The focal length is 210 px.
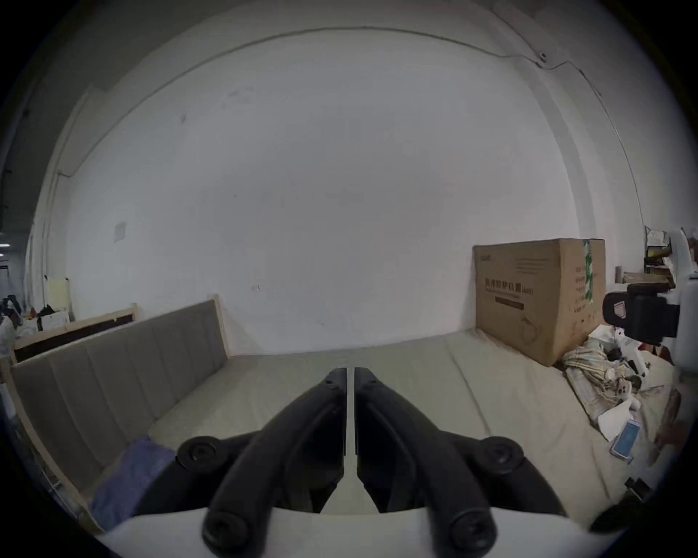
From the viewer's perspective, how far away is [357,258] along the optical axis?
1.05 metres

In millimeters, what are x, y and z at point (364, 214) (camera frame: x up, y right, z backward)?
(342, 78, -1035)

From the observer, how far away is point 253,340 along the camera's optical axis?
108.3 centimetres

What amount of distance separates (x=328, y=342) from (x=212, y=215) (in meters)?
1.01

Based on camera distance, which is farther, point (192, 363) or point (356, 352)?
point (356, 352)

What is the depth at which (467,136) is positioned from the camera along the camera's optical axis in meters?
0.98

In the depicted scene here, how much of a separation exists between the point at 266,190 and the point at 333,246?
1.643 ft

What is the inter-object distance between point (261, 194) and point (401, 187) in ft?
2.52

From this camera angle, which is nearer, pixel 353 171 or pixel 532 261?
pixel 532 261

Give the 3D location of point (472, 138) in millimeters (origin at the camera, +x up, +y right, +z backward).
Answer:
(928, 807, -986)

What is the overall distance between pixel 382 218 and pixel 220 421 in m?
1.13

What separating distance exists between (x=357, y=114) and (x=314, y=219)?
0.73 m

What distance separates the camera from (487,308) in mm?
988

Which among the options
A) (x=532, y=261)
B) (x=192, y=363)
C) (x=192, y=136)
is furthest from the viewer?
(x=192, y=136)

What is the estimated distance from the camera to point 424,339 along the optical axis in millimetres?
1054

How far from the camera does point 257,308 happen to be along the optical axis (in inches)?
42.08

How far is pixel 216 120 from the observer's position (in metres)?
0.97

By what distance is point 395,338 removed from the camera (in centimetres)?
109.2

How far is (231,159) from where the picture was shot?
99.8 centimetres

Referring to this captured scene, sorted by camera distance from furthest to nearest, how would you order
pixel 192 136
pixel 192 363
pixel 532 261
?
pixel 192 136
pixel 192 363
pixel 532 261

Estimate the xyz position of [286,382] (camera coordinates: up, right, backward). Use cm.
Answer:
(-42.4, -26.0, -76.0)

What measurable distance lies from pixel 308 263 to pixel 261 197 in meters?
0.46

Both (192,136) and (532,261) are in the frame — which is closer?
(532,261)
